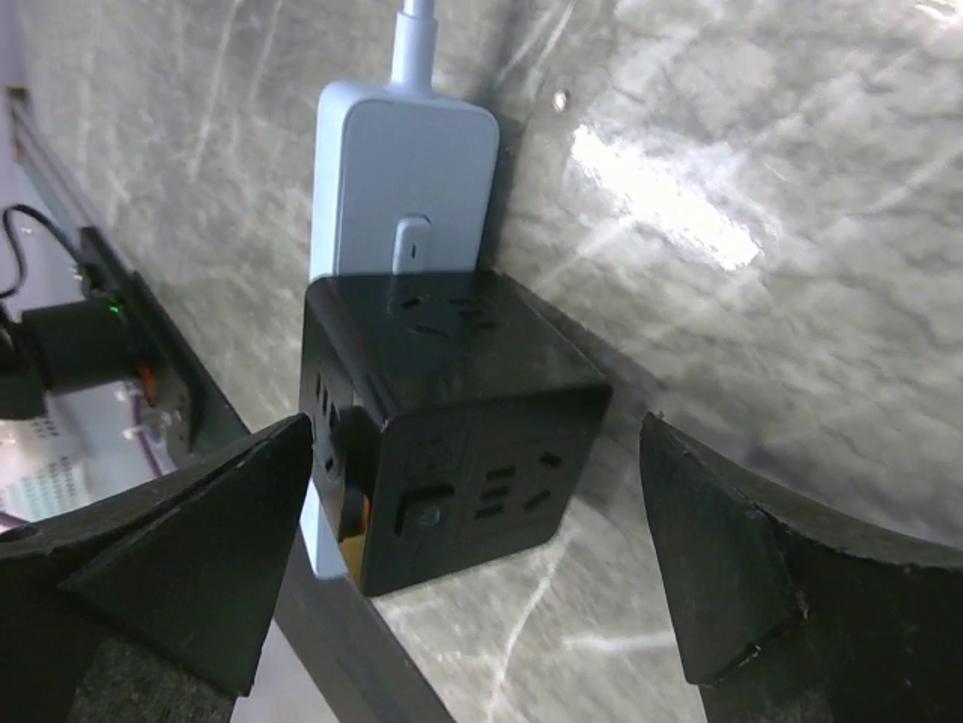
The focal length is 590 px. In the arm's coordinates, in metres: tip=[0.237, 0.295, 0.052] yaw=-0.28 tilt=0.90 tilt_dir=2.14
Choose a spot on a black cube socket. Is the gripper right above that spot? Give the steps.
Black cube socket: pixel (456, 410)
Going straight down, the gripper lands at: (471, 431)
Offset right in the picture ≈ 0.016 m (measured in the arm's xy plane; from this camera angle, the point appears left of the landing spot)
Offset up in the picture ≈ 0.017 m
Picture right, in the arm's axes = (cos(yaw), sin(yaw)) = (cos(-0.28), sin(-0.28)) = (0.961, -0.276)
Picture up, in the arm's axes = (-sin(yaw), cos(yaw)) = (0.276, 0.961)
Move = offset right × picture right + offset up × picture up = 0.016 × (0.961, -0.276) + 0.017 × (0.276, 0.961) = (0.020, 0.012) m
Target = tip + move = (0.237, 0.295) + (0.020, 0.012) = (0.257, 0.307) m
Distance to move = √(0.020² + 0.012²) = 0.023 m
Lined up (within 0.02 m)? 0.023 ≥ 0.02, so no
